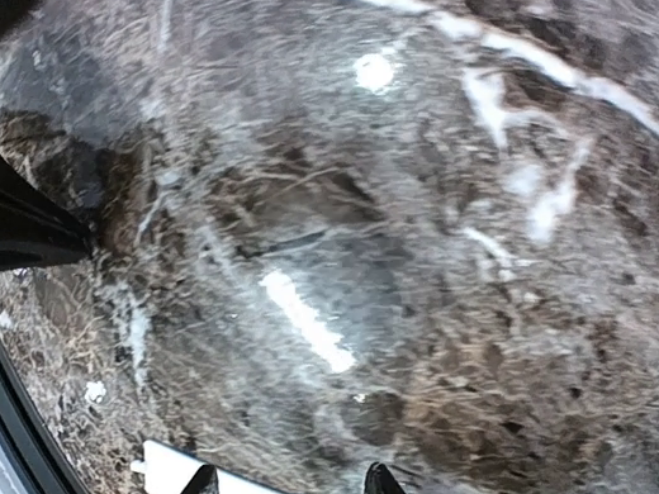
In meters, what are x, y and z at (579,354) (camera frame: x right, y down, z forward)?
(0.059, 0.024, 0.088)

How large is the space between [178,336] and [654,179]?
5.34 inches

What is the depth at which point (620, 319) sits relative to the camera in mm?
84

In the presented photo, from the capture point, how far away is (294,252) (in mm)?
111

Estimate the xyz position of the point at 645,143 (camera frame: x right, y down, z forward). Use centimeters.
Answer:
(7.4, -2.4, 8.1)

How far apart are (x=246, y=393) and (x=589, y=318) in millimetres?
92

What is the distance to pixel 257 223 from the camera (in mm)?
114

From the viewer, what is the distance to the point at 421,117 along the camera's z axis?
0.099 meters

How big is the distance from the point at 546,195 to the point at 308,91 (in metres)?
0.064

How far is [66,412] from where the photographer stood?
14.5 cm

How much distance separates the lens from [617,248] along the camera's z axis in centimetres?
8.5

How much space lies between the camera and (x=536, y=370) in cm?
9.1

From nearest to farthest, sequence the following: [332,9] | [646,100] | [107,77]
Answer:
[646,100], [332,9], [107,77]

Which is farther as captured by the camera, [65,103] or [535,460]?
[65,103]

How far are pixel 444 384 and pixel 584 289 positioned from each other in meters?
0.040

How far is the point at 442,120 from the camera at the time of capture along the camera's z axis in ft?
0.320

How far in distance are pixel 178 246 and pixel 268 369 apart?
45mm

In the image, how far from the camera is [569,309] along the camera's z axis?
89 millimetres

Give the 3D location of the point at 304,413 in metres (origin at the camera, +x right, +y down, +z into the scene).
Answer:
(-0.006, 0.045, 0.110)

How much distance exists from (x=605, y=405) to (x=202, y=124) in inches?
5.16

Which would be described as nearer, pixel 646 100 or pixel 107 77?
pixel 646 100

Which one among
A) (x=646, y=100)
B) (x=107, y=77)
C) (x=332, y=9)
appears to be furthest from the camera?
(x=107, y=77)

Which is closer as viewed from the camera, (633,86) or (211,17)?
(633,86)
